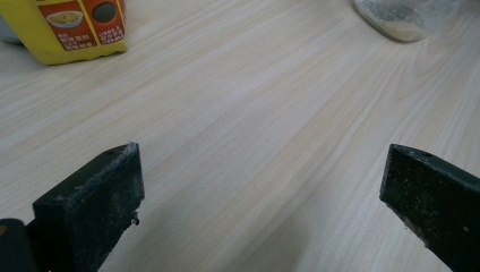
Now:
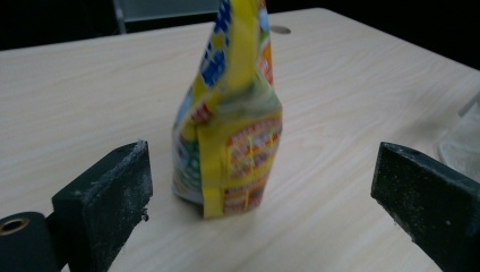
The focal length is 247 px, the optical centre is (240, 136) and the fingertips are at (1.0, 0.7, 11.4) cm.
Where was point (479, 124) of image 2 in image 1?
out of view
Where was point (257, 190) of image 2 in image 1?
[102, 8]
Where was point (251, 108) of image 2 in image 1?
out of view
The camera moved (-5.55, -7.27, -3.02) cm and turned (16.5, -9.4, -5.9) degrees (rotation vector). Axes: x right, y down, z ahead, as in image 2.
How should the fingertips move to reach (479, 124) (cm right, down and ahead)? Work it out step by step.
Match in image 1: out of view, so can't triangulate
Estimated depth ≈ 24.0 cm
Right of the camera ≈ 23.5 cm
Down from the camera ≈ -1.2 cm
Offset = (right, down, depth) - fingertips = (23.5, -1.2, 24.0) - (1.0, 0.7, 11.4) = (22.5, -1.9, 12.6) cm
Between the fingers? no
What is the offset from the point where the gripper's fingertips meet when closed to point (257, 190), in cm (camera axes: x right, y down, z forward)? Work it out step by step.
Match in image 1: (102, 8)
Lens distortion: small
Without the rotation = (102, 8) rotated by (-16.5, 9.4, 5.9) degrees = (170, 85)
Shift in y = 85 - 190 = -105 px
Pixels from centre = 85 - 136 = -51 px
Depth = (focal length · move down - pixels from centre · move ahead) / shift = (247 · (-7.27) - (-51) · (-3.02)) / (-105) = (-1795.69 - 154.02) / (-105) = -1949.71 / (-105) = 18.6 cm
Right of the camera = (x - centre x) · depth / focal length = (257 - 240) · 18.6 / 247 = 1.3 cm
Down from the camera = (y - centre y) · depth / focal length = (190 - 136) · 18.6 / 247 = 4.1 cm
Offset = (right, down, depth) - fingertips = (1.3, 4.1, 18.6) - (1.0, 0.7, 11.4) = (0.3, 3.4, 7.2) cm
Between the fingers? no
